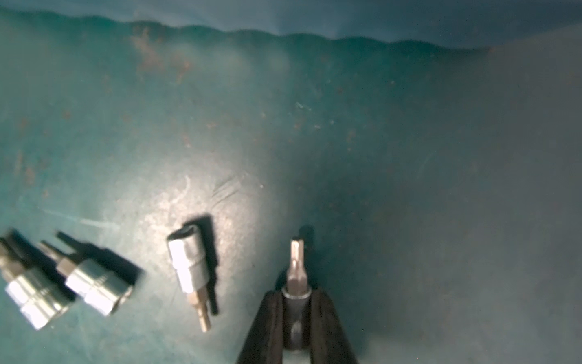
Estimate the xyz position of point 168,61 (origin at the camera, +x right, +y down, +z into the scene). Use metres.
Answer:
(-0.044, -0.040, 0.094)

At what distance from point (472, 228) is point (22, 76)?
0.17 m

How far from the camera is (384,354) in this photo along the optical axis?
11.1cm

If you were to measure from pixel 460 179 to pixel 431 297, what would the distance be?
1.65 inches

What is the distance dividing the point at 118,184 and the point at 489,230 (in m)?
0.14

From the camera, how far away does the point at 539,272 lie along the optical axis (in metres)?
0.10

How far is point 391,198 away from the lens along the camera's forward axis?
10.1 centimetres

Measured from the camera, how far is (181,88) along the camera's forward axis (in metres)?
0.10

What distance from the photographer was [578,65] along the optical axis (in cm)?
9.2

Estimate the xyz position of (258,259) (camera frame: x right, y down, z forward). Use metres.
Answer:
(-0.012, 0.027, 0.105)

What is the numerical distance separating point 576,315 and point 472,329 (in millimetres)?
38

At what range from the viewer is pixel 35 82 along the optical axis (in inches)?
3.77

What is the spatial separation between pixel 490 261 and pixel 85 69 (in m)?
0.16

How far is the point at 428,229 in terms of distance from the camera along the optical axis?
102 mm

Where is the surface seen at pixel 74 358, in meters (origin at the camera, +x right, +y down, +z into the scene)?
(-0.086, 0.065, 0.114)

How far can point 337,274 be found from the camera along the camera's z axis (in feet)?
0.35

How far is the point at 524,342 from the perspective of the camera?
10.9cm

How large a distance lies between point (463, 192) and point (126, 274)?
129 mm
